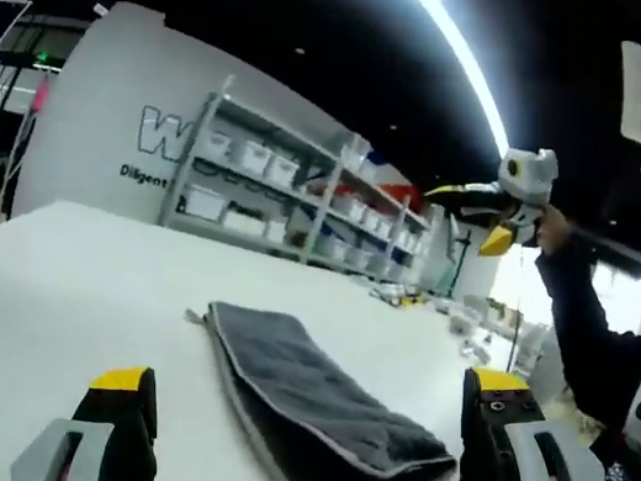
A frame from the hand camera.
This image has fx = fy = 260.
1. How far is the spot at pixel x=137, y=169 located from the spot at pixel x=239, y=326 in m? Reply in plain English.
Looks like 2.55 m.
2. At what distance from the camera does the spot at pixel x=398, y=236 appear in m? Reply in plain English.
Roughly 3.98 m from the viewpoint.
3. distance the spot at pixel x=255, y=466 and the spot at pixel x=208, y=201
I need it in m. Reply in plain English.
Estimated: 2.47 m.
